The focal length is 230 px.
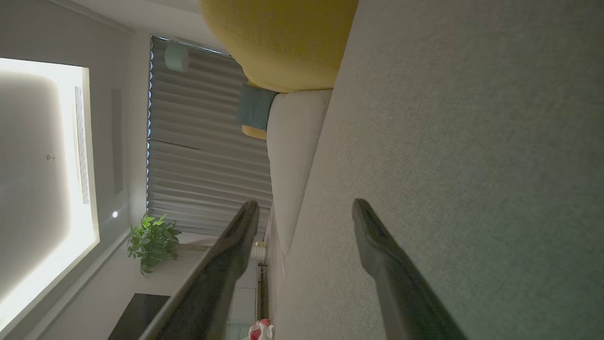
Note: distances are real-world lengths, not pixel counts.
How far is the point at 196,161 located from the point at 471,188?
4.20 metres

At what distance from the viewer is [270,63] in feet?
1.87

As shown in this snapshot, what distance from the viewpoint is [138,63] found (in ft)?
10.56

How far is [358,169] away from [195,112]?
395.3 centimetres

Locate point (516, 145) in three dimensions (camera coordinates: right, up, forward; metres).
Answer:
(0.105, 0.022, 0.111)

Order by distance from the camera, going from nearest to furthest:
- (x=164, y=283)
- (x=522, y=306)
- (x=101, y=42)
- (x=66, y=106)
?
1. (x=522, y=306)
2. (x=66, y=106)
3. (x=101, y=42)
4. (x=164, y=283)

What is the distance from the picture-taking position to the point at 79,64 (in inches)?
92.92

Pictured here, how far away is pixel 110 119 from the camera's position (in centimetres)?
308.5

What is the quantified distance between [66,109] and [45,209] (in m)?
1.09

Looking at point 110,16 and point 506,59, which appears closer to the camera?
point 506,59

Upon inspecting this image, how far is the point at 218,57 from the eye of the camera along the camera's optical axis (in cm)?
337.9

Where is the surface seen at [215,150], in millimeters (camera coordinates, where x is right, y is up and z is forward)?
(-1435, 640, 3842)

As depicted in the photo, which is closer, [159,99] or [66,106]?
[66,106]

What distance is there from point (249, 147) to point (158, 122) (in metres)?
1.44

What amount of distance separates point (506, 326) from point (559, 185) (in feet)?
0.23

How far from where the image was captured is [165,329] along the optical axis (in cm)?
5.7

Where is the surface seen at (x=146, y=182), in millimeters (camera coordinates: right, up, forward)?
(-2592, 117, 3836)

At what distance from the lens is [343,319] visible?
232 mm

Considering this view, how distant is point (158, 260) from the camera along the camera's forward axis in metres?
3.42

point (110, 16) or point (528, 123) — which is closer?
point (528, 123)

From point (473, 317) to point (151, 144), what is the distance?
442.1cm

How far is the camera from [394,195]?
18.7 cm

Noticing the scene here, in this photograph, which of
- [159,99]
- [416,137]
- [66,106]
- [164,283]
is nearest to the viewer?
[416,137]
